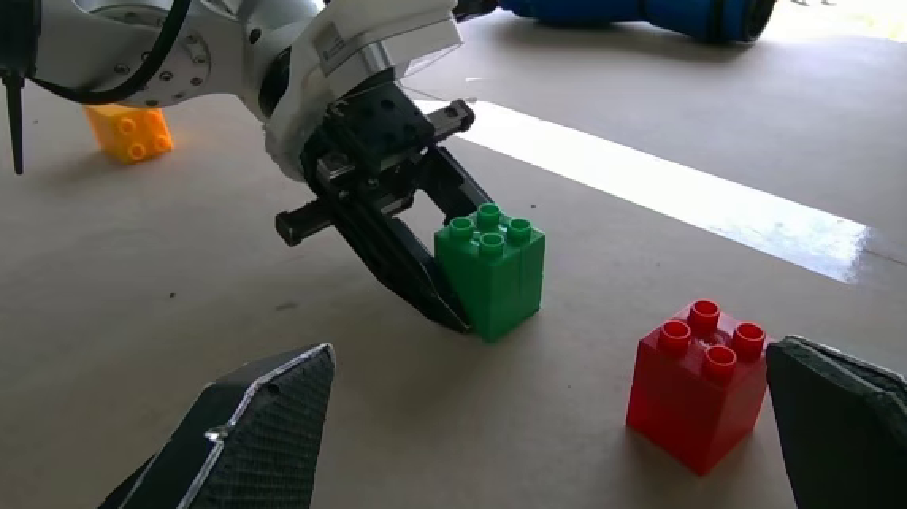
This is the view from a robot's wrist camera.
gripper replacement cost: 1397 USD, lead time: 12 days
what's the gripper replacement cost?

1397 USD

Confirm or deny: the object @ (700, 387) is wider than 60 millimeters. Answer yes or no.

No

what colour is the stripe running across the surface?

The stripe is white.

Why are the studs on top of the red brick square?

They aren't square, the studs on the red brick are round.

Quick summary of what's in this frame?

A robot arm's black gripper is at a toy brick on a grey surface, with two other toy bricks nearby and the camera's own gripper fingers at the bottom edge.

